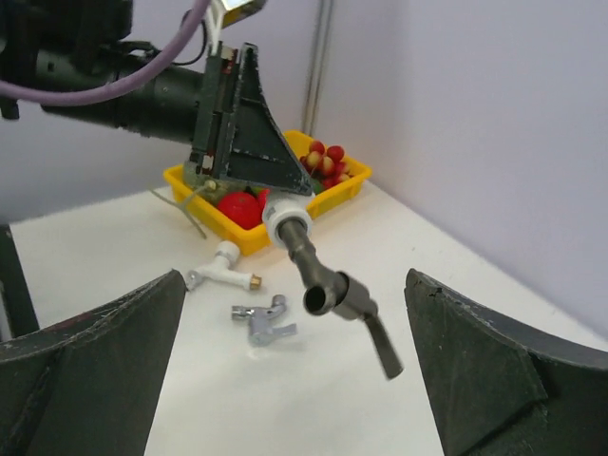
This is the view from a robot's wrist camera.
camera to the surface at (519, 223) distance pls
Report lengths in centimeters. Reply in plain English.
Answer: The distance from the camera to the surface at (519, 223) is 65.9 centimeters.
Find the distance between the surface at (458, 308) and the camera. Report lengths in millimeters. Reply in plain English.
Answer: The z-distance from the camera to the surface at (458, 308) is 103 millimeters.
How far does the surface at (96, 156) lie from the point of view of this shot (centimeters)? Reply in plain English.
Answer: From the lens, the surface at (96, 156) is about 71.4 centimeters away.
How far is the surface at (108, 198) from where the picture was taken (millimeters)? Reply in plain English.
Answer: The depth of the surface at (108, 198) is 776 millimeters.
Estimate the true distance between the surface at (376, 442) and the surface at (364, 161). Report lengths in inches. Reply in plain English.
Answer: Going straight from the surface at (376, 442) to the surface at (364, 161) covers 25.0 inches.
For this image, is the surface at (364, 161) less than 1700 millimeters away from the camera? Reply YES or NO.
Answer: YES.
